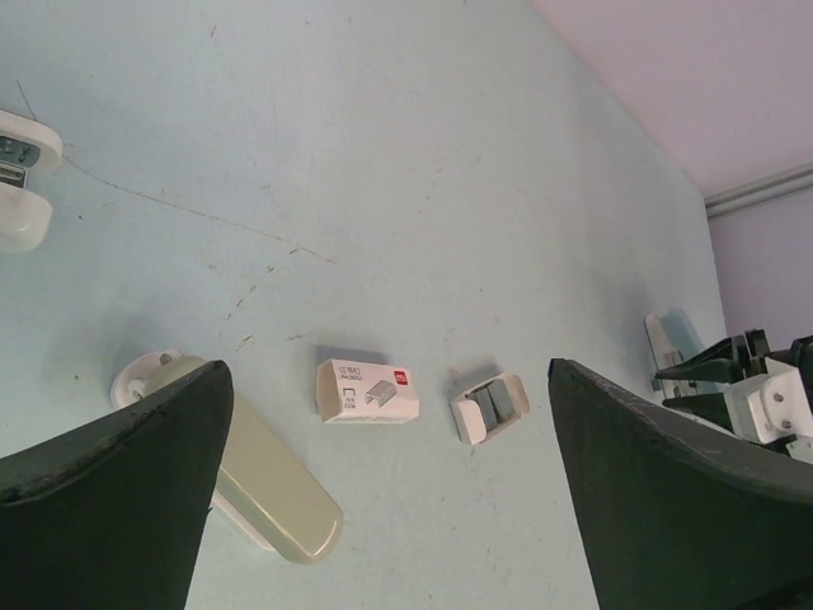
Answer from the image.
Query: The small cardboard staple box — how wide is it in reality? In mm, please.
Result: Close to 31mm.
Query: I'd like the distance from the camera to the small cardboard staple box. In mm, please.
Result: Estimated at 283mm.
